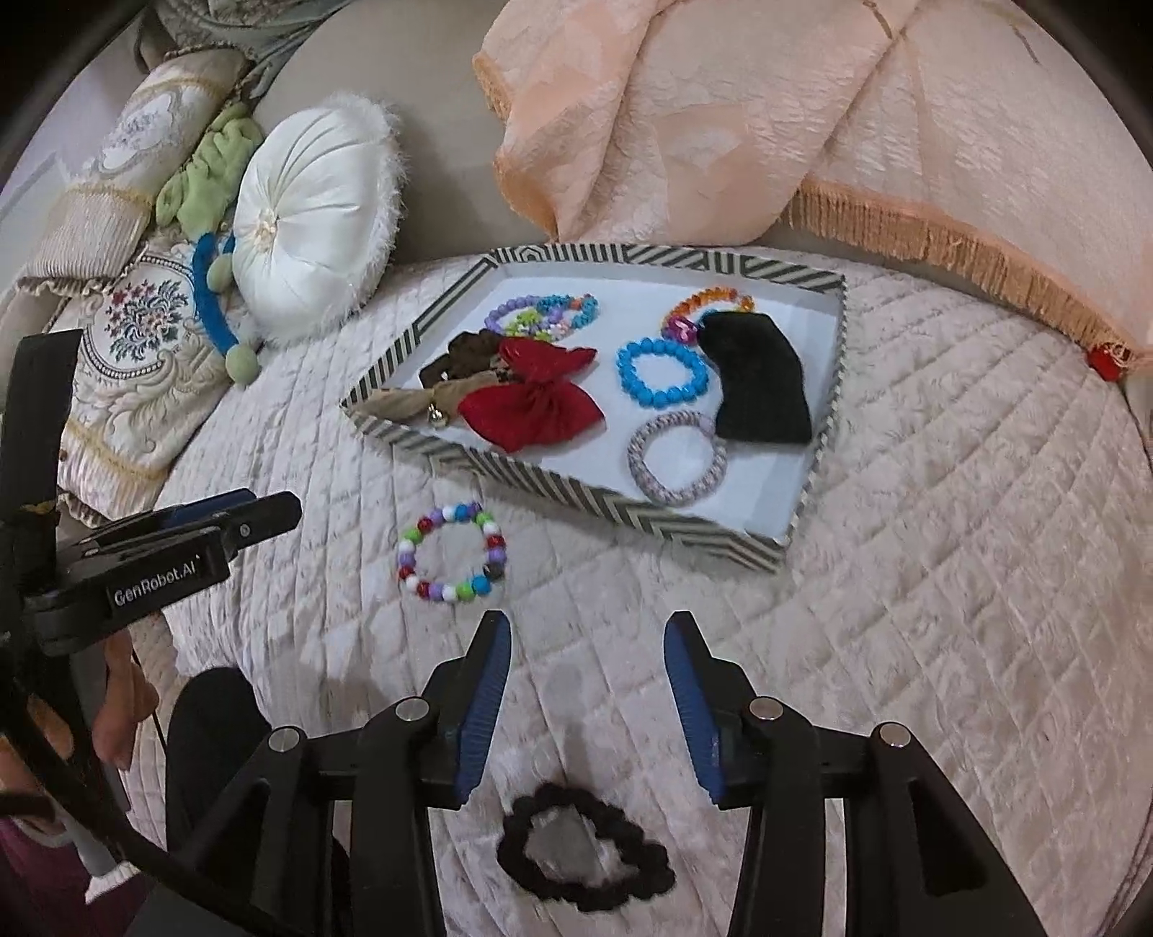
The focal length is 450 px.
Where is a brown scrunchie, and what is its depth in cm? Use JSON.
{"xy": [470, 356], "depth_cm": 31.7}
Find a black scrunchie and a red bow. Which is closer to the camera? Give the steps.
Black scrunchie: pixel (646, 857), depth ≈ 12.9 cm
Red bow: pixel (542, 411), depth ≈ 25.8 cm
Depths: 12.9 < 25.8
Closer: black scrunchie
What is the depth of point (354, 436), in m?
0.345
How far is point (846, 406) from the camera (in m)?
0.231
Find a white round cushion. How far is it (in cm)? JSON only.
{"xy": [318, 203], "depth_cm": 37.5}
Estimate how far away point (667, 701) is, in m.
0.177
